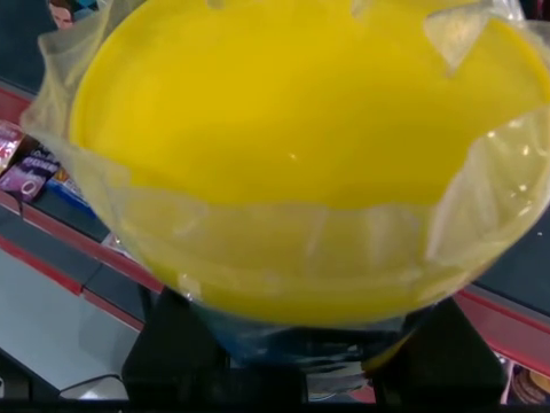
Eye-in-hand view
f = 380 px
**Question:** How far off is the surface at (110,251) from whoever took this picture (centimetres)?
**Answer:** Around 73.3 cm.

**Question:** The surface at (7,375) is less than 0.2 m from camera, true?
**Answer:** no

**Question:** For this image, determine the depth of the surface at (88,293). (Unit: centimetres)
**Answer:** The depth is 110.3 cm.

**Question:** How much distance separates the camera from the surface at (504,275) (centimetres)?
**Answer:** The camera is 27.1 cm from the surface at (504,275).

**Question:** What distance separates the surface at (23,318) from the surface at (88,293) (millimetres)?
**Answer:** roughly 240 mm

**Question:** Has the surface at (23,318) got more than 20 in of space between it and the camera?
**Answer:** yes

